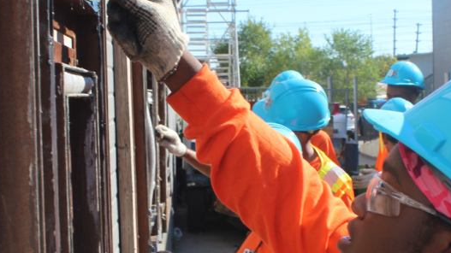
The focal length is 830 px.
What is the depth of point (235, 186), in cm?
125.7
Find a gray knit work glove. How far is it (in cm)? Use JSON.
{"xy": [145, 22], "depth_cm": 114.4}
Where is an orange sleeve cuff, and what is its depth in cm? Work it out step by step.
Location: (198, 98)
Opposite edges: (182, 118), (215, 74)
Apparent size = √((215 − 182)² + (118 − 74)²) = 55 px
True size ≈ 8.0 cm
Distance = focal length × true size ÷ apparent size = 830 × 8.0 ÷ 55 = 120.7 cm
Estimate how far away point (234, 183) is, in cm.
125.4
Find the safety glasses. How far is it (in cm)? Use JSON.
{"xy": [395, 198], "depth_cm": 107.6}
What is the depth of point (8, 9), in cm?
92.5
